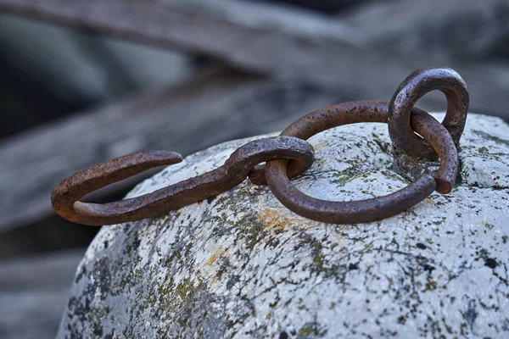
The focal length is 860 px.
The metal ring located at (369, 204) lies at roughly forty-nine centimetres from the camera.
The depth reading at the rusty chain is fifty-four centimetres.
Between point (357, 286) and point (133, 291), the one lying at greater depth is point (133, 291).
